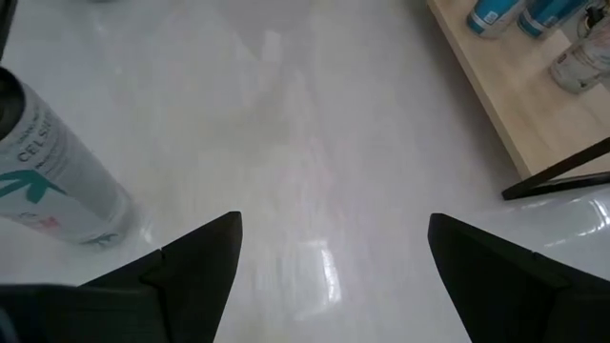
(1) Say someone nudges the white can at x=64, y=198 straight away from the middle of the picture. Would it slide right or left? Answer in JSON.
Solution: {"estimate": "left"}
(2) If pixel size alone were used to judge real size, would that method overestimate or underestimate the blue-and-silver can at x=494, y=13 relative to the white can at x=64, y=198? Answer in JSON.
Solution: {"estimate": "underestimate"}
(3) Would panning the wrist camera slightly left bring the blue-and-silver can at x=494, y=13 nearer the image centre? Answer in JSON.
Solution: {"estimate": "no"}
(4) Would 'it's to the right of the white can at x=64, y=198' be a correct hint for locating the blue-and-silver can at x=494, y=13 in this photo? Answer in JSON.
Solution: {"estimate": "yes"}
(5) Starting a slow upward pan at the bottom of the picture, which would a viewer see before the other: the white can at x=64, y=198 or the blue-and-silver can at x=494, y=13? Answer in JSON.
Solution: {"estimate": "the white can"}
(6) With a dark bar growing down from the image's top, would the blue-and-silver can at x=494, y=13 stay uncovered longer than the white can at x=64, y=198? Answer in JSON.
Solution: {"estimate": "no"}
